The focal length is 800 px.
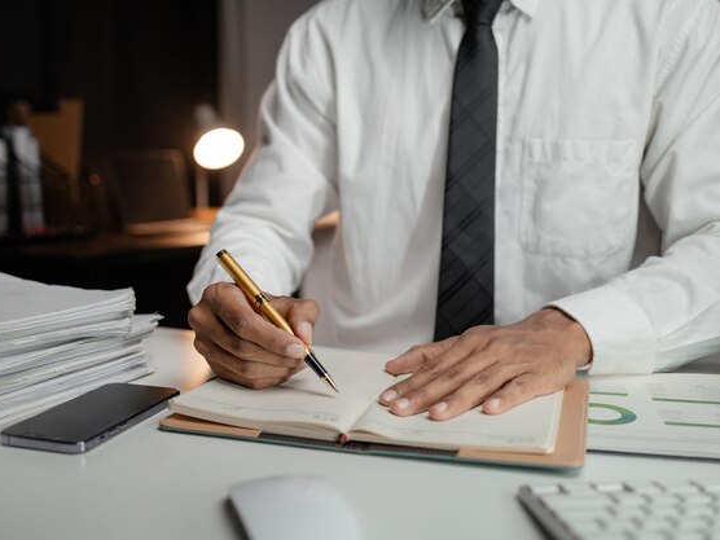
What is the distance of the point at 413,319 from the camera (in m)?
1.32

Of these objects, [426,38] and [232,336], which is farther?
[426,38]

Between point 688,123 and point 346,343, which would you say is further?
point 346,343

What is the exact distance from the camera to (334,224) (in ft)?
5.17

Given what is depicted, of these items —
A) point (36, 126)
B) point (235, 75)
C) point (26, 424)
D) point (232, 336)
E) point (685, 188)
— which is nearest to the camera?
point (26, 424)

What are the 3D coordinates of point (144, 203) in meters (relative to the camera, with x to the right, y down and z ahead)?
(-0.72, -0.22, 2.64)

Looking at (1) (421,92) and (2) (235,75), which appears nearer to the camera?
(1) (421,92)

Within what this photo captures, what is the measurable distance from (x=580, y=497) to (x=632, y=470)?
0.37 feet

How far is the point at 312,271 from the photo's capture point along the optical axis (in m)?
1.50

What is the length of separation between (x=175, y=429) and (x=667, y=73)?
0.87 metres

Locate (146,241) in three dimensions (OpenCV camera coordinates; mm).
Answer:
(-603, -81, 2250)

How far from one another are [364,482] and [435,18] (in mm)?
875

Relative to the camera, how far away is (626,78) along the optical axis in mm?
1176

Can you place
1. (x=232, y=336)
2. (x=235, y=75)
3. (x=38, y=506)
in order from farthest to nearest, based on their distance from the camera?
(x=235, y=75)
(x=232, y=336)
(x=38, y=506)

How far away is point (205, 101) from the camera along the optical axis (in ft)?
10.6

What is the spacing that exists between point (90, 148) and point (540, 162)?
2.00 m

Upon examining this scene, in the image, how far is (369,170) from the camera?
1.31 meters

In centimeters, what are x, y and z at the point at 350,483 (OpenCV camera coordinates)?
(-1, 16, 59)

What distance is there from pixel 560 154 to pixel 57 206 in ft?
5.30

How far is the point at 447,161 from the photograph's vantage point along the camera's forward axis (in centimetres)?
119

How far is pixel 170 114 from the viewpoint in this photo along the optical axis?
310 cm

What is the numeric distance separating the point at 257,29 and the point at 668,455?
2861 mm

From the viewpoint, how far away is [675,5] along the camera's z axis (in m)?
1.15
